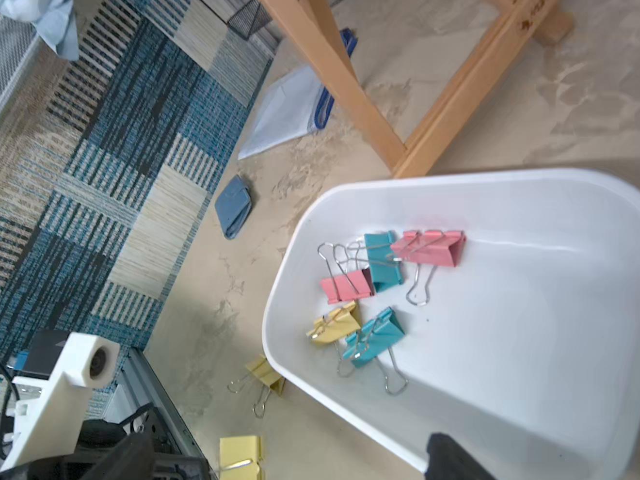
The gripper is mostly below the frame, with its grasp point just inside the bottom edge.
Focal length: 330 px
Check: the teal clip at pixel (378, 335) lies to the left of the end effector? Nope
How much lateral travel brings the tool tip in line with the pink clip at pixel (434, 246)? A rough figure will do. 12 cm right to line up with the pink clip at pixel (434, 246).
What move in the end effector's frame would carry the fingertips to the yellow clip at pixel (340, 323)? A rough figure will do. In the end effector's own frame, reaching the yellow clip at pixel (340, 323) takes a move of 5 cm right, 9 cm down and 19 cm forward.
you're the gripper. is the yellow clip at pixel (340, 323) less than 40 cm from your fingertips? Yep
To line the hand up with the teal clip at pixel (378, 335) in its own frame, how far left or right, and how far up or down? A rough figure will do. The in-plane displacement from the gripper axis to the teal clip at pixel (378, 335) amounts to 7 cm right and 8 cm down.
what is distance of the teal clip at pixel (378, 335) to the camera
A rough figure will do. The teal clip at pixel (378, 335) sits about 27 cm away.
